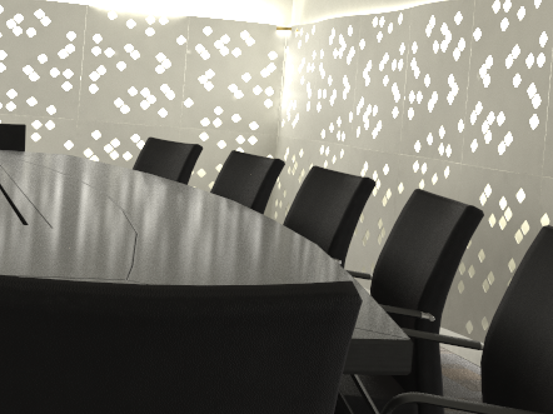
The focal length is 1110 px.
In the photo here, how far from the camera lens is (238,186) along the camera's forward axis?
370 cm

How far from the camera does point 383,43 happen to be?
17.0ft

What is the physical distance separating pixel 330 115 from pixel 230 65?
0.94 m

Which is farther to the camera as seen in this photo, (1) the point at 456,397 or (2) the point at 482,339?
(2) the point at 482,339

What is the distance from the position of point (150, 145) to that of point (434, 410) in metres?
2.47

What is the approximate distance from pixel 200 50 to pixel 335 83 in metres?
1.16

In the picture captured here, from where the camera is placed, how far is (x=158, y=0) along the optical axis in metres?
6.44

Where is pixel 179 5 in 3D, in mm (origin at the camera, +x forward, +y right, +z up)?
(6480, -573, 1190)

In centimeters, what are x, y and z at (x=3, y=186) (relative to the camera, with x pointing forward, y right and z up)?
(282, -70, 5)

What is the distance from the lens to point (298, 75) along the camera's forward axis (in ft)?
20.7

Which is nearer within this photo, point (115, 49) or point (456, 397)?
point (456, 397)

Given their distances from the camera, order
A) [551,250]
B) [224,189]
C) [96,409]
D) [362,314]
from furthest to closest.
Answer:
[224,189], [551,250], [362,314], [96,409]

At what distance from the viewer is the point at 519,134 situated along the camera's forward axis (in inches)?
154

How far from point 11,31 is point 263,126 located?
61.4 inches

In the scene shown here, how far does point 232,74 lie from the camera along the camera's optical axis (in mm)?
6475

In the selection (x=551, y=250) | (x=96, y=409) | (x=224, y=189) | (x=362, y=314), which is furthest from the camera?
(x=224, y=189)

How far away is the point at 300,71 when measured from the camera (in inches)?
247

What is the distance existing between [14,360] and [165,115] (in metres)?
5.49

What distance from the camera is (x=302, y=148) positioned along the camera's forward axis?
6.13m

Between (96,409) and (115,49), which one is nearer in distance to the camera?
(96,409)

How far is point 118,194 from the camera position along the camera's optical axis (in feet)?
9.41

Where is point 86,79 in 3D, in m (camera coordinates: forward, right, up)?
(6.23, -1.07, 0.72)

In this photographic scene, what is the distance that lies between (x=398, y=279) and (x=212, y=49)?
419 cm
